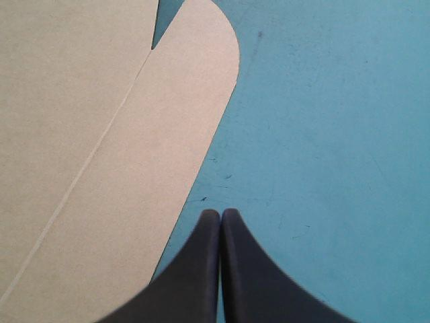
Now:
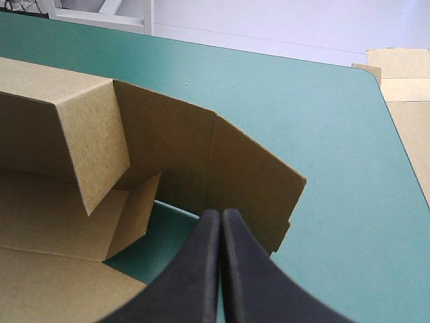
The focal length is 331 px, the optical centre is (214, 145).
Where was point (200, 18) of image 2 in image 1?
out of view
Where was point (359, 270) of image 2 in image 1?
[410, 168]
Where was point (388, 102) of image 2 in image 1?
out of view
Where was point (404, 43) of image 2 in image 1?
out of view
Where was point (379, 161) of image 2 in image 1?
out of view
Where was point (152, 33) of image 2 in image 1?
out of view
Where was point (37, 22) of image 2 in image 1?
out of view
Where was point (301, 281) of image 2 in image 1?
[340, 172]
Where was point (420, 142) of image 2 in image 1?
out of view
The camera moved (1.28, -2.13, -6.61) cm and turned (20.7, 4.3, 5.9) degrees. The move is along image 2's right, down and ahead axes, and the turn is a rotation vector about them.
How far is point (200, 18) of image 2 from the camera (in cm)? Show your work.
In image 1: out of view, so can't triangulate
Estimated depth ≈ 276.7 cm
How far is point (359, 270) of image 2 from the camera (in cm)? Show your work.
In image 1: (410, 168)
Lens distortion: small
Without the rotation = (410, 168) rotated by (-20.7, -4.3, -5.9) degrees = (400, 272)
Shift in x = 400 − 359 = 41 px
Pixels from centre = 400 − 214 = 186 px
Depth = (focal length × move right − pixels from centre × move ahead) ÷ shift = (331 × 1.28 − 186 × (-6.61)) ÷ 41 = (423.68 − (-1229.46)) ÷ 41 = 1653.14 ÷ 41 = 40.3 cm
